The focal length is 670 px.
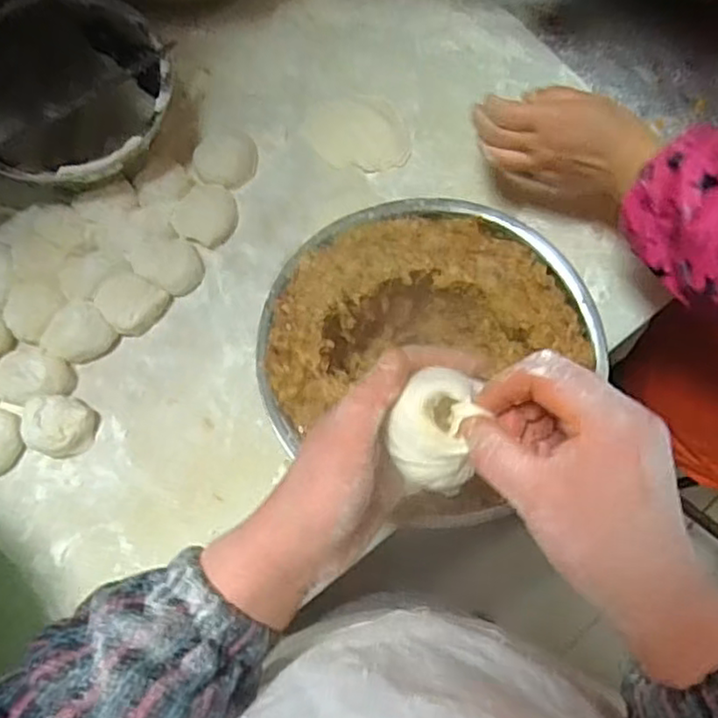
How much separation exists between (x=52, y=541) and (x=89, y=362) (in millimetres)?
154

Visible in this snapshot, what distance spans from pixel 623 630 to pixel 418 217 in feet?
1.18

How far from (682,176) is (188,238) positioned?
41.1cm

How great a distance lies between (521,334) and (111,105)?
1.486 ft

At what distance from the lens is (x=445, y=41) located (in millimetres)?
700

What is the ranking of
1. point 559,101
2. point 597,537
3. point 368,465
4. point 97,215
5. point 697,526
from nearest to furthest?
point 597,537 → point 368,465 → point 559,101 → point 97,215 → point 697,526

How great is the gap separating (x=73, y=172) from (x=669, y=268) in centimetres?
48.7

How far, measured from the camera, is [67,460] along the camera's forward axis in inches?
22.26

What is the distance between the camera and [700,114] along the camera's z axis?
68.9 cm

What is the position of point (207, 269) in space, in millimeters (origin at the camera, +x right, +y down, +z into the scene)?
(-140, -83, 618)

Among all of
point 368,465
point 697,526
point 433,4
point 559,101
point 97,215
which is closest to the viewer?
point 368,465

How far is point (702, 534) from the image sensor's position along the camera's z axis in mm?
1306

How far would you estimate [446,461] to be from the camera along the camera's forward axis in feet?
1.05

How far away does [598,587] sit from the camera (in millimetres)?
270

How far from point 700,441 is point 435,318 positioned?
41.7 cm

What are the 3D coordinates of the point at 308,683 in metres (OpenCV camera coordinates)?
(-0.019, 0.122, 0.251)

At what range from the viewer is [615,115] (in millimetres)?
532

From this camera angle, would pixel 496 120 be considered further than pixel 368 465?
Yes

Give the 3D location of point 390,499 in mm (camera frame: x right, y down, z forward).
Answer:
(17, 77, 364)

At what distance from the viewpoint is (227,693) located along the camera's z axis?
30.0cm

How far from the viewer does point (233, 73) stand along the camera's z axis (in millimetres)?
680

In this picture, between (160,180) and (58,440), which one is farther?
(160,180)

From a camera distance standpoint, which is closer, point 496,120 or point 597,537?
point 597,537
